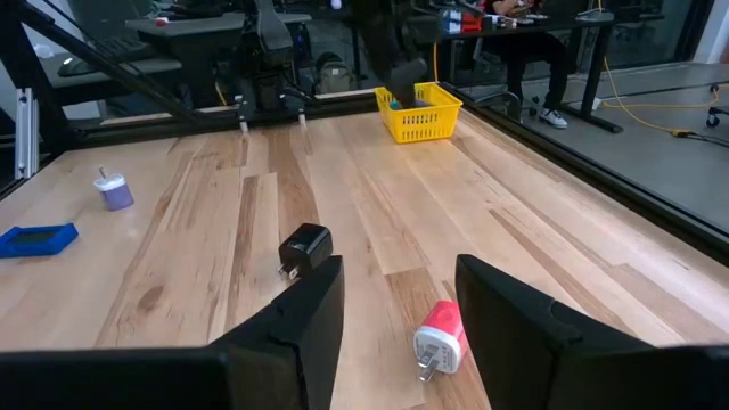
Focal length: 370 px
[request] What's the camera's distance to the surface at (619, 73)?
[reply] 4.77 metres
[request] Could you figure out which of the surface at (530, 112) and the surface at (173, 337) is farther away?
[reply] the surface at (530, 112)
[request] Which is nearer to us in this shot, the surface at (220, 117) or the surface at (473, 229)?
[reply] the surface at (473, 229)
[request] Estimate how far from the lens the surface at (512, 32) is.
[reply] 2.85 metres
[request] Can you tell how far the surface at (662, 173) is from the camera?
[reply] 2.61 metres
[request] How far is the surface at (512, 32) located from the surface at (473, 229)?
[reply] 3.00 metres
